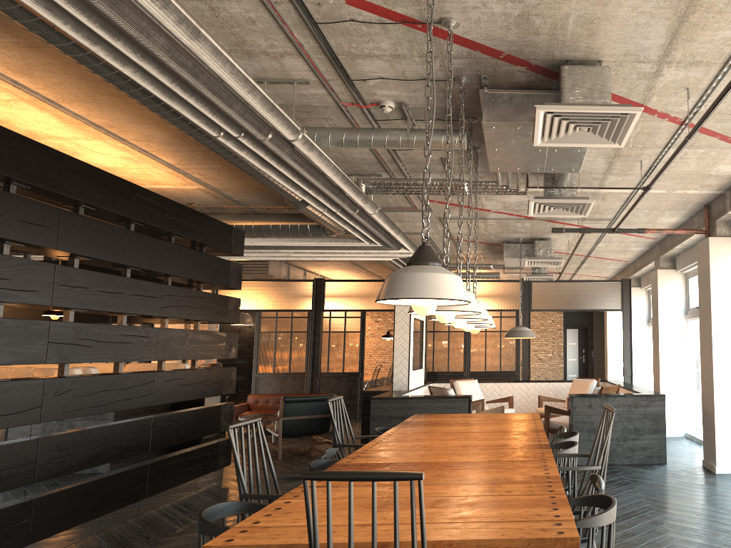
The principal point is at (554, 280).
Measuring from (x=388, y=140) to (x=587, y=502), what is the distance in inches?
113

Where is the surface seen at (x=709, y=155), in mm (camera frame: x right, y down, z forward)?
(1394, -1118, 5317)

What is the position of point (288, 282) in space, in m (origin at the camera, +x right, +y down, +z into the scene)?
(-5.05, 0.06, 11.28)

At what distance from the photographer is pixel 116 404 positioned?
184 inches

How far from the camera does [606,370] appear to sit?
1522cm

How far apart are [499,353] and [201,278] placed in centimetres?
709

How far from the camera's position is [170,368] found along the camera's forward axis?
614 centimetres

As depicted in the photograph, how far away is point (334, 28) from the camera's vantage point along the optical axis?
10.5 ft

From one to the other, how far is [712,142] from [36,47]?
4.58m

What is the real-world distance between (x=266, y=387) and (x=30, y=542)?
8572 mm

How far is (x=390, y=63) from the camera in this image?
11.8 feet

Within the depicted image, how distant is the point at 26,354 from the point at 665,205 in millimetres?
5950

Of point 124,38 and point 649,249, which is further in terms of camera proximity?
point 649,249

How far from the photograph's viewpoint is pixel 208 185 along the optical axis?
6.19 m

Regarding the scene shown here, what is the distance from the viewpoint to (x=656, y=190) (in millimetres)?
6477

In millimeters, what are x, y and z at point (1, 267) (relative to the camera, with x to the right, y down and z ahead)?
(-3366, -78, 3616)

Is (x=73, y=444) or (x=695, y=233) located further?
(x=695, y=233)

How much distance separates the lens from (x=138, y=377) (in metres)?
4.93

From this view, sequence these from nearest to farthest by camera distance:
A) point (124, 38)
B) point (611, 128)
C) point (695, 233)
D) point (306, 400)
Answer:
point (124, 38) → point (611, 128) → point (695, 233) → point (306, 400)

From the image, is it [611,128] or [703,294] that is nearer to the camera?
[611,128]

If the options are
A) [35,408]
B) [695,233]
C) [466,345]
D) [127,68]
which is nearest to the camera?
[127,68]

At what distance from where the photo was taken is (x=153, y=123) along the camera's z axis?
14.8ft

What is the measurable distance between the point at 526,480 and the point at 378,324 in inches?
554
